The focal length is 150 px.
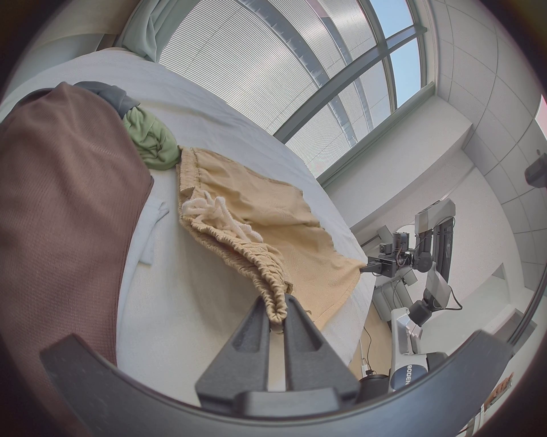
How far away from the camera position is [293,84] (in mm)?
1042

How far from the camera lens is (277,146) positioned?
105.2 centimetres

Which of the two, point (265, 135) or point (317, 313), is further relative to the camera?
point (265, 135)

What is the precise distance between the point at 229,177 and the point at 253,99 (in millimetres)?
1248

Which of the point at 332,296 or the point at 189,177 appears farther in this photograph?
the point at 332,296

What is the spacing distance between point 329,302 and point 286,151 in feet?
3.931

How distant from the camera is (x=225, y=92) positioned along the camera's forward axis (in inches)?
36.07

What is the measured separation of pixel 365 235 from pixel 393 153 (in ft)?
4.696

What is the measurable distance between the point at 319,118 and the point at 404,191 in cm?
158.1

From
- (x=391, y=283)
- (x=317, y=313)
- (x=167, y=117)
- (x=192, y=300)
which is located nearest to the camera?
(x=192, y=300)

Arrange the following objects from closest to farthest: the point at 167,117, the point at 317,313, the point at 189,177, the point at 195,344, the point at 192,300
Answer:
1. the point at 195,344
2. the point at 192,300
3. the point at 189,177
4. the point at 317,313
5. the point at 167,117

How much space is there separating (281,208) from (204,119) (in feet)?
1.309

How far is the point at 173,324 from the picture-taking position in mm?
102

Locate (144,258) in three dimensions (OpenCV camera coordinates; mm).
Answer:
(-129, 40, 116)

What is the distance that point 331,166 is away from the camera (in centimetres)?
205.2

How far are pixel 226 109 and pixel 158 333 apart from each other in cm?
97.9

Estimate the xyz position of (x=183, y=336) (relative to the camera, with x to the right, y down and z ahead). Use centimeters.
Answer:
(-8.4, 11.0, 10.1)

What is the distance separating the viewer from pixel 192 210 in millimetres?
135

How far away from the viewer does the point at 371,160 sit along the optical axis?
183.4 centimetres

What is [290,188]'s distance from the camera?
501 mm

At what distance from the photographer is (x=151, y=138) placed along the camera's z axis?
169 millimetres

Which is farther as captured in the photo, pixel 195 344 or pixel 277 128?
pixel 277 128

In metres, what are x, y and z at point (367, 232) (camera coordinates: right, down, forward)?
(1.682, 0.250, 2.346)
